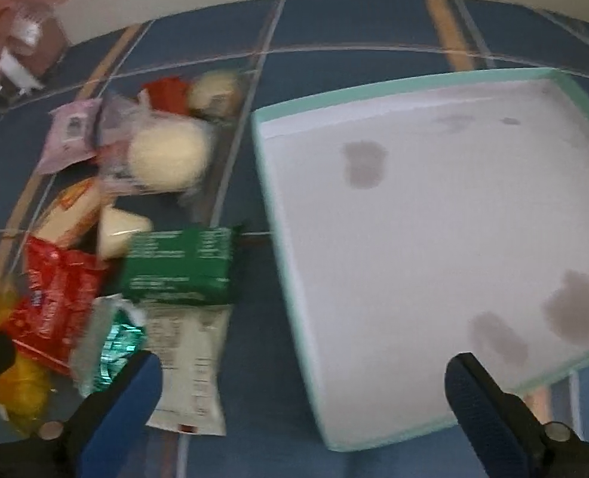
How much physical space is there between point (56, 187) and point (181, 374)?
0.844 ft

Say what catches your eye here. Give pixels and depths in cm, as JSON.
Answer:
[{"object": "round white bun", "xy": [169, 154], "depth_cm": 23.6}, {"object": "empty teal-rimmed tray", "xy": [287, 259], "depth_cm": 23.4}, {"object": "green box", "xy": [180, 267], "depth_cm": 21.9}, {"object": "white-green pack", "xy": [187, 354], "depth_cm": 20.1}]

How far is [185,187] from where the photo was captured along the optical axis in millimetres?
245

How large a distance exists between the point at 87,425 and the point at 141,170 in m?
0.197

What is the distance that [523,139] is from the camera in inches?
9.74

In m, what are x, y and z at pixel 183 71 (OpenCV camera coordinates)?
(-0.123, -0.186, 0.362)

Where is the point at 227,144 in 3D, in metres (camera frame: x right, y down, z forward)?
(-0.056, -0.079, 0.296)

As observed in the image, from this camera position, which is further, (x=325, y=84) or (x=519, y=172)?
(x=325, y=84)

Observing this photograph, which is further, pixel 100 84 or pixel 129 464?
pixel 100 84

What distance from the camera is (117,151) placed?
0.232 meters

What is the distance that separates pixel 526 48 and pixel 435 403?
367 millimetres

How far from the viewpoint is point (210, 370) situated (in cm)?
19.5

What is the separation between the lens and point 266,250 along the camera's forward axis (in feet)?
0.803

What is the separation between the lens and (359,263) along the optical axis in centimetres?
22.7

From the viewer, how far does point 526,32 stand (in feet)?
1.028

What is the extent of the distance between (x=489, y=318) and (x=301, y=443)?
13.4 cm

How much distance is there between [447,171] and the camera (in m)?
0.246

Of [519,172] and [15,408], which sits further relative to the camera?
[519,172]
